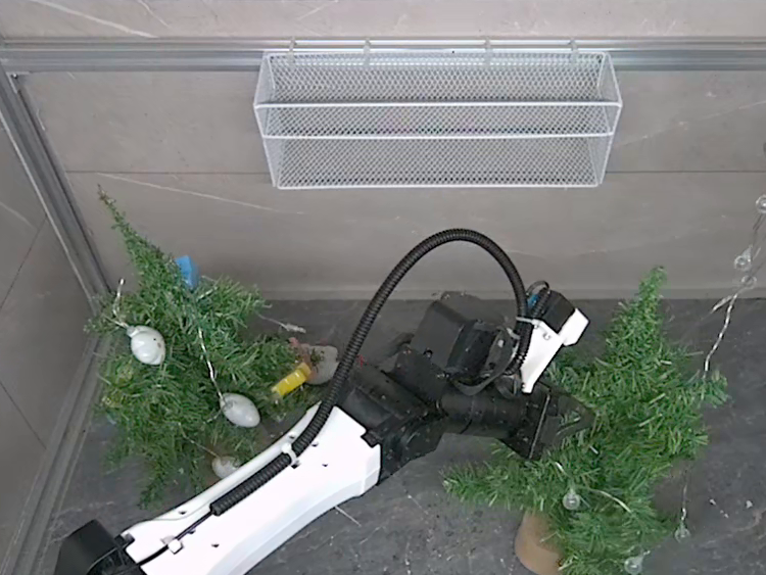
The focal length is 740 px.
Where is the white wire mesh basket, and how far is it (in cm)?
(341, 134), 89.9 cm
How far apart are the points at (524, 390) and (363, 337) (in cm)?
17.7
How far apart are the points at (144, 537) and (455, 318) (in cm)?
27.2
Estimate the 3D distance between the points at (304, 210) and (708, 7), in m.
0.62
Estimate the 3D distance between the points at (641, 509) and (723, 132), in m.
0.61
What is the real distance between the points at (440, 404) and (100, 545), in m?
0.27
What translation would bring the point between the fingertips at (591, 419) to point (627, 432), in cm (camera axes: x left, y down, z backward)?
-3.8, 1.4, -0.9
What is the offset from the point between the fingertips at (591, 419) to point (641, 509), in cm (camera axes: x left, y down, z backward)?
-3.8, 8.1, 4.1
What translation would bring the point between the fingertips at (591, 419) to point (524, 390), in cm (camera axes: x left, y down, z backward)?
7.5, -3.1, 6.5
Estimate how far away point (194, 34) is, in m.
0.93
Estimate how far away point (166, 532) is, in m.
0.47
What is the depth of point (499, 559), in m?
0.94
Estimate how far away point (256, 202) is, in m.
1.13
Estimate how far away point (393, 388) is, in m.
0.58
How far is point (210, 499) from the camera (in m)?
0.49
